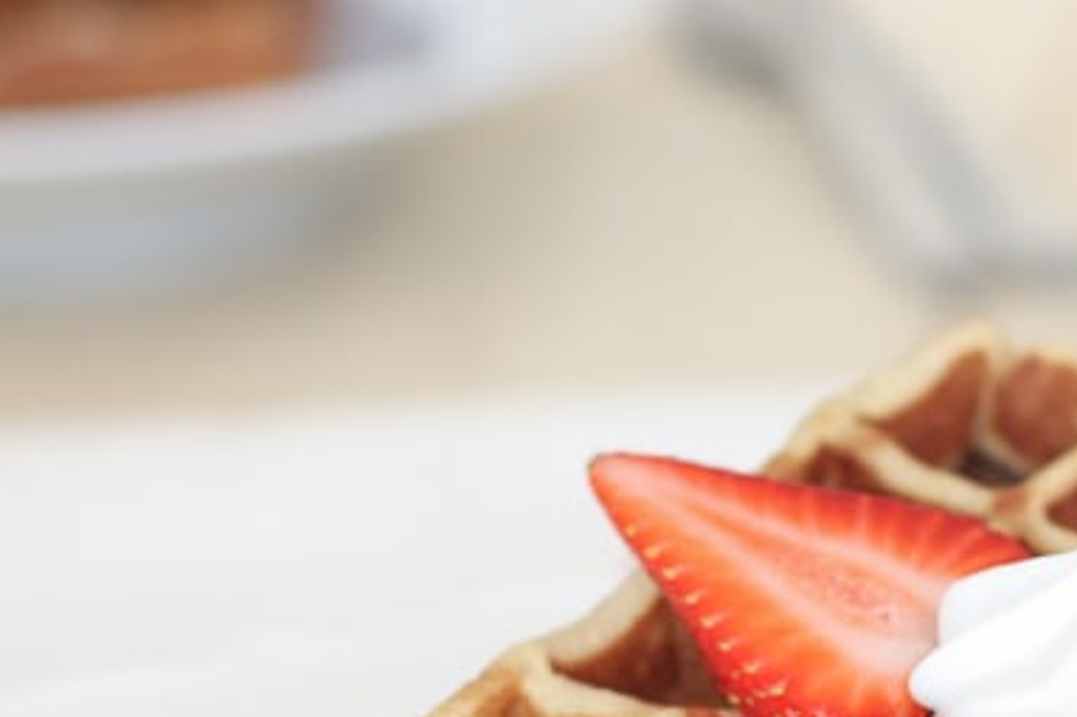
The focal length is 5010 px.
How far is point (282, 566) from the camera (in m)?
0.624
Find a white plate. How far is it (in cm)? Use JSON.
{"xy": [251, 153], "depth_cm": 74.3}
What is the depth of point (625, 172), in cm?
84.9
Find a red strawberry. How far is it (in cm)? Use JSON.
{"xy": [797, 589], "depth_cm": 44.4}
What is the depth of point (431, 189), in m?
0.841
